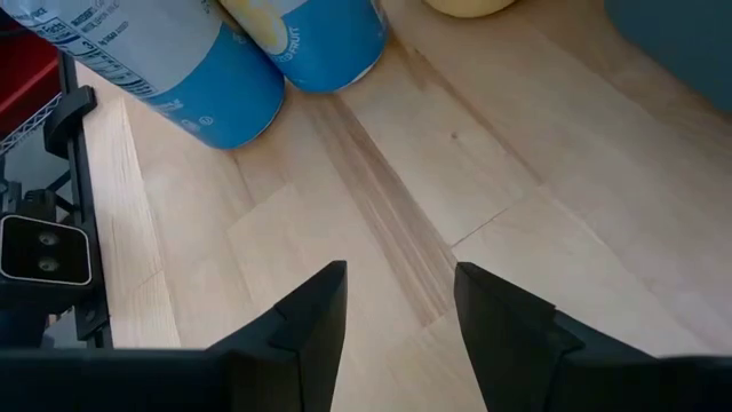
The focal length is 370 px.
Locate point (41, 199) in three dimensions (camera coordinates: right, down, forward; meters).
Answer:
(-0.208, -0.006, 0.237)

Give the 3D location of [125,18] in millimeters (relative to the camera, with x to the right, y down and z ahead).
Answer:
(-90, -71, 137)

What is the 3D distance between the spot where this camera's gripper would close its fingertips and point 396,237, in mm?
55

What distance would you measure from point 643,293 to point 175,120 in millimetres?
215

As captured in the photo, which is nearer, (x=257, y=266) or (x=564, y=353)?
(x=564, y=353)

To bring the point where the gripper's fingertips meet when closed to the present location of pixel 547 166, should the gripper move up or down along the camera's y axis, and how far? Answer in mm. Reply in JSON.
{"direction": "up", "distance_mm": 36}

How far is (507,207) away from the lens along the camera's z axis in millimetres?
150

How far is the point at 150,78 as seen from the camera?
159 millimetres

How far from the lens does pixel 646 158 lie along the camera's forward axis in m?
0.137

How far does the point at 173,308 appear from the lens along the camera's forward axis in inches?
7.81

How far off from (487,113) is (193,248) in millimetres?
169

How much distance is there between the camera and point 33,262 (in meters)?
0.196

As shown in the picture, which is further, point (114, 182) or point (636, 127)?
point (114, 182)

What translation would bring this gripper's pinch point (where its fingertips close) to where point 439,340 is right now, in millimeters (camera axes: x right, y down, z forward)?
(18, 32, 34)

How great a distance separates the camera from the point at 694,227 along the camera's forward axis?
0.410ft

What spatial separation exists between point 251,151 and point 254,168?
0.012m

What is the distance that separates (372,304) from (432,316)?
0.026 metres

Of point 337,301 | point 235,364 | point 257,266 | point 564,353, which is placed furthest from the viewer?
point 257,266

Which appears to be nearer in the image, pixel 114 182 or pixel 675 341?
pixel 675 341

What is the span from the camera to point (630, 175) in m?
0.137

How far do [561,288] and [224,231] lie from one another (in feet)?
0.537

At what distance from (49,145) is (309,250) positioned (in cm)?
27.5

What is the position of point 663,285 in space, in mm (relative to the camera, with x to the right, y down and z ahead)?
(99, 25, 123)

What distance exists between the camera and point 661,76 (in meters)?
0.145

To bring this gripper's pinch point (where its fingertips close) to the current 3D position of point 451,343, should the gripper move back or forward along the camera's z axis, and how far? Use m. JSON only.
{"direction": "forward", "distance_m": 0.032}

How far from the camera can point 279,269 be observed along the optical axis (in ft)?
0.595

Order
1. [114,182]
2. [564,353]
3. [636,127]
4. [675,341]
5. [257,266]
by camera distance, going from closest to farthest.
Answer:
1. [564,353]
2. [675,341]
3. [636,127]
4. [257,266]
5. [114,182]
